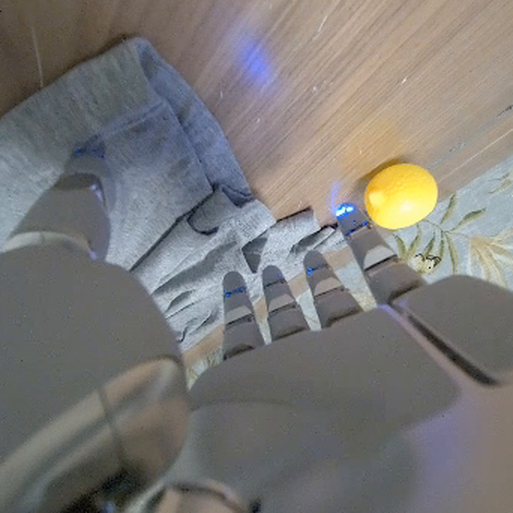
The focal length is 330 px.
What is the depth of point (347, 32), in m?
0.155
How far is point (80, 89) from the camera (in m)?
0.112
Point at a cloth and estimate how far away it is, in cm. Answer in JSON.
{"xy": [120, 120], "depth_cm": 12.5}
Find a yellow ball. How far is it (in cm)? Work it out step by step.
Location: (401, 189)
Edge pixels: (365, 204), (436, 186)
Apparent size = sqrt((436 - 365)^2 + (204 - 186)^2) = 73 px
Physical size: about 6.6 cm
Distance from the camera = focal length * physical size / apparent size = 330 * 6.6 / 73 = 29.8 cm
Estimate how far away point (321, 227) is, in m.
0.400
